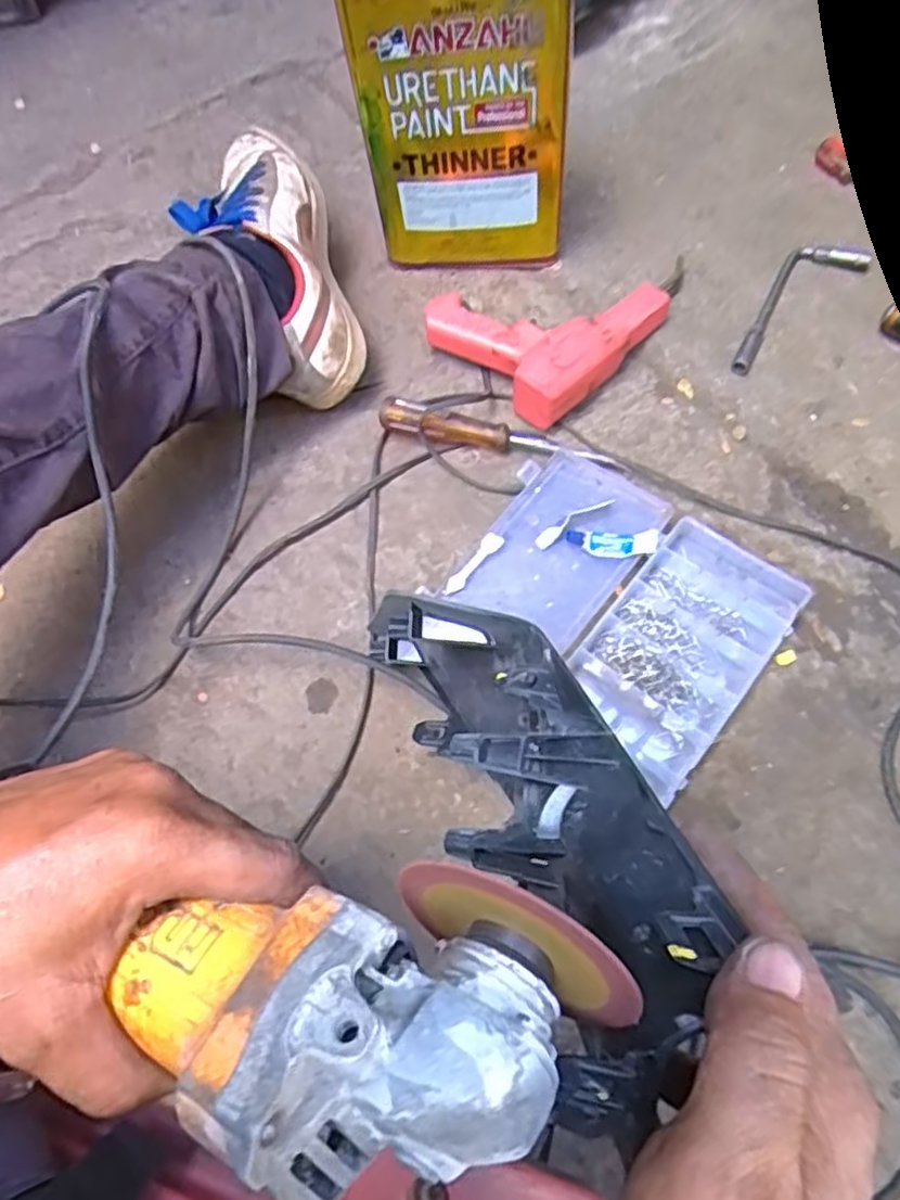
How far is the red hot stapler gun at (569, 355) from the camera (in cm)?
64.9
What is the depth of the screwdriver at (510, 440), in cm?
60.0
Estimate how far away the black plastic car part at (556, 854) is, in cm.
31.7
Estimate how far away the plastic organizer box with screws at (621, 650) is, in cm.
54.3
